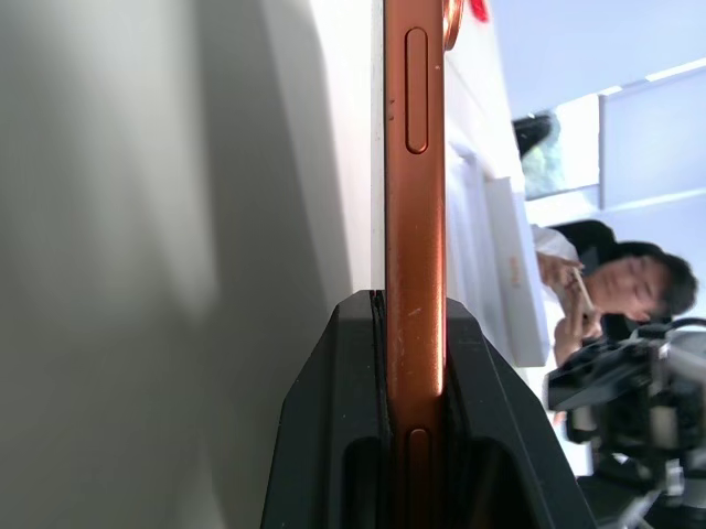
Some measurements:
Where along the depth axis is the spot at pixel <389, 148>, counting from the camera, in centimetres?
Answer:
Depth: 6.8 cm.
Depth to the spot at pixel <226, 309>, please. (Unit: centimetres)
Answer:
The camera is 9.4 cm from the spot at pixel <226, 309>.
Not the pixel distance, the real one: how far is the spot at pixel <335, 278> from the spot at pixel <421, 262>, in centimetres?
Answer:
Around 7.6 cm.
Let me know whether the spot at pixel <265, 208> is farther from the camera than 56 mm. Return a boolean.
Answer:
True
